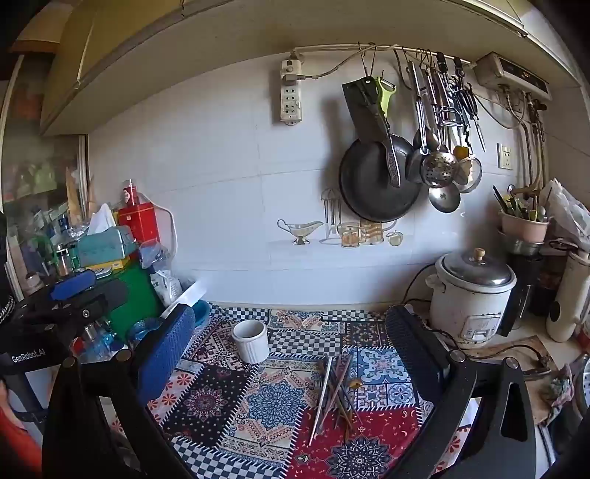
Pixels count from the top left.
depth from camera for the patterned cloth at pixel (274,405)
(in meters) 0.402 m.
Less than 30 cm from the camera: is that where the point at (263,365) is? No.
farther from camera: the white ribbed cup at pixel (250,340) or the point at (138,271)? The point at (138,271).
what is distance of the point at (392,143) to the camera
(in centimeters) 45.2 cm.
